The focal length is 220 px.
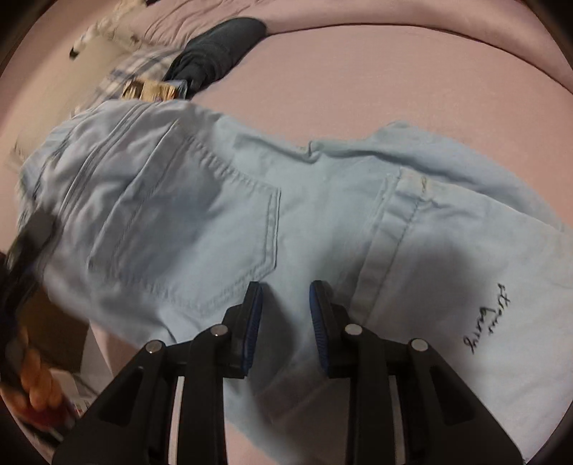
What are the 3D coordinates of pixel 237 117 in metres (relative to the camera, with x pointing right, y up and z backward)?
(-0.052, 0.127, -0.204)

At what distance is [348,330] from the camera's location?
7.2cm

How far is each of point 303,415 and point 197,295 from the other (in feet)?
0.307

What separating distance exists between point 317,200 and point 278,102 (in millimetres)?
129

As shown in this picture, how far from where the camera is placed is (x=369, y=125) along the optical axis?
0.442 ft

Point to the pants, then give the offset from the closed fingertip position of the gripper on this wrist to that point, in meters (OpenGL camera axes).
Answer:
(201, 215), offset (-0.057, 0.050, -0.006)

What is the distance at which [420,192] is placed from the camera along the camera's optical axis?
9.3 centimetres

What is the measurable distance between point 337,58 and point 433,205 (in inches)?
8.68

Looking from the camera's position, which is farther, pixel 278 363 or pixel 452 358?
pixel 278 363

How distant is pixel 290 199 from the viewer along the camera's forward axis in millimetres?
134

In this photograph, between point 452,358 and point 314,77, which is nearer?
point 452,358

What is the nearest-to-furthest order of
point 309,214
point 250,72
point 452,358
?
point 452,358, point 309,214, point 250,72

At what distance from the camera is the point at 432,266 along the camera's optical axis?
0.086 m

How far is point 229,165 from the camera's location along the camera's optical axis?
0.145m

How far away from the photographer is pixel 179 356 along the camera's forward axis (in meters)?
0.063

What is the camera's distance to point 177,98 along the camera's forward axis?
0.274 m

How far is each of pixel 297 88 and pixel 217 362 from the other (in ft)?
0.770

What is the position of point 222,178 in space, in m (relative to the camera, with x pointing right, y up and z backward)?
(-0.044, 0.040, -0.142)
